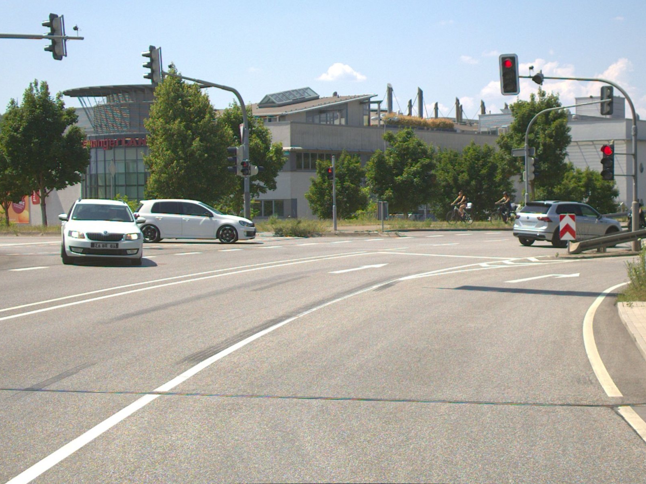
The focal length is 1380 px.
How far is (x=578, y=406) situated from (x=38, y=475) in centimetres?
499

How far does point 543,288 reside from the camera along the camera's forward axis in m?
27.4

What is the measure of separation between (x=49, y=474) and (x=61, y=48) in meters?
35.2

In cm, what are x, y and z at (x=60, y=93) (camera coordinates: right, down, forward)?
(-1428, -804, 7539)

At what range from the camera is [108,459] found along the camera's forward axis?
854 centimetres

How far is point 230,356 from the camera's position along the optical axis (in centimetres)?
1438

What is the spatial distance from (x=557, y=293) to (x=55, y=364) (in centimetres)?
1493

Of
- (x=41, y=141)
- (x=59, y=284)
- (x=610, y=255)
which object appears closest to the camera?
(x=59, y=284)

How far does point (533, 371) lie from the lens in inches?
530

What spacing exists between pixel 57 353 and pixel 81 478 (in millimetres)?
6543

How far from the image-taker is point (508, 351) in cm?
1524

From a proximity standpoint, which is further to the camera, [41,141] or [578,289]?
[41,141]

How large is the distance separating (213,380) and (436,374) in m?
2.20

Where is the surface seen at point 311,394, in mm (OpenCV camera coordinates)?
(-103, 1284, 11720)

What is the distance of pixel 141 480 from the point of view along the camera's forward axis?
311 inches

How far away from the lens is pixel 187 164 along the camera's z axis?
2795 inches

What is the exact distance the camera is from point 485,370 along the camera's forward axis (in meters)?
13.5

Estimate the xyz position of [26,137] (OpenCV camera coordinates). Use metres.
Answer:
(-15.94, -5.60, 74.50)

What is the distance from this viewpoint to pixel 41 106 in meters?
74.9

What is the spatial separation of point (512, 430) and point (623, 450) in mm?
1033

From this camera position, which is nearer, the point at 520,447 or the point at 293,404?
the point at 520,447

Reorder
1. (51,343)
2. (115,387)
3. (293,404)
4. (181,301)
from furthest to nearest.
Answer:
(181,301) → (51,343) → (115,387) → (293,404)

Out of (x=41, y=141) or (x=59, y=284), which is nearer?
(x=59, y=284)
